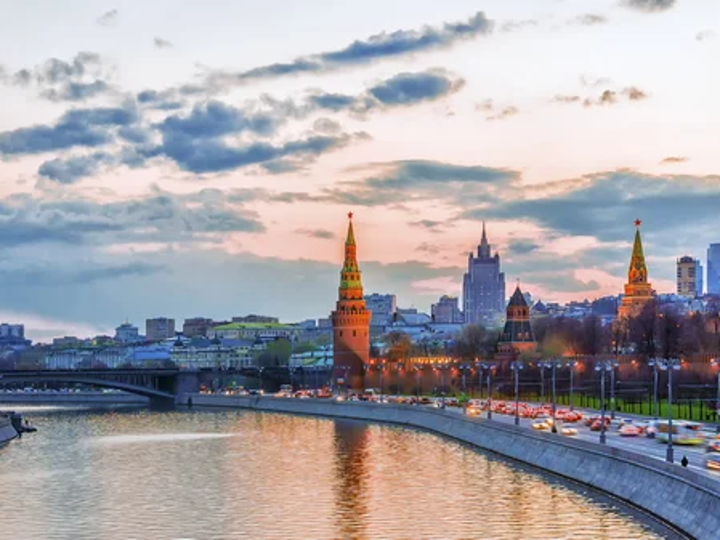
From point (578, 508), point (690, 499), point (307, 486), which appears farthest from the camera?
point (307, 486)

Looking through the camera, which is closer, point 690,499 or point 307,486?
point 690,499

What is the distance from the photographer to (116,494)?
63.8 m

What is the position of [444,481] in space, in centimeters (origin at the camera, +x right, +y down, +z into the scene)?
(417, 1039, 6693)

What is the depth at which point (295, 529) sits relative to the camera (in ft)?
172

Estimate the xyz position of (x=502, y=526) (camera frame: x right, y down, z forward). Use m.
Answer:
(5.42, 9.75, 51.90)

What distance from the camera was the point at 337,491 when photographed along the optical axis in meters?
64.8

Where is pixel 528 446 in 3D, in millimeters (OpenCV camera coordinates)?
(9048, 9488, 73471)

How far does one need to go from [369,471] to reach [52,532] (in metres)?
25.2

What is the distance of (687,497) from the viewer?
1861 inches

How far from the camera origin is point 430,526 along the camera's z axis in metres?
52.2

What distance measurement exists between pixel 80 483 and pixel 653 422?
31.8 m

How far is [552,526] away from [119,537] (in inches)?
636

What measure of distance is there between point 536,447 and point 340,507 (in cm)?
1667

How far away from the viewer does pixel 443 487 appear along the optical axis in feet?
211

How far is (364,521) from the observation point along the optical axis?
54.2 meters

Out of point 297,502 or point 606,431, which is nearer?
point 297,502

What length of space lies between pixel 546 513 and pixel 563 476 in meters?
11.4

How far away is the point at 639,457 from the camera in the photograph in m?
54.8

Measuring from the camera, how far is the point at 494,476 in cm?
6845

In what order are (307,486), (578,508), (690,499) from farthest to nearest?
(307,486)
(578,508)
(690,499)

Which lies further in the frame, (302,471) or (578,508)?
(302,471)

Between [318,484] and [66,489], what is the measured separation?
40.8 feet
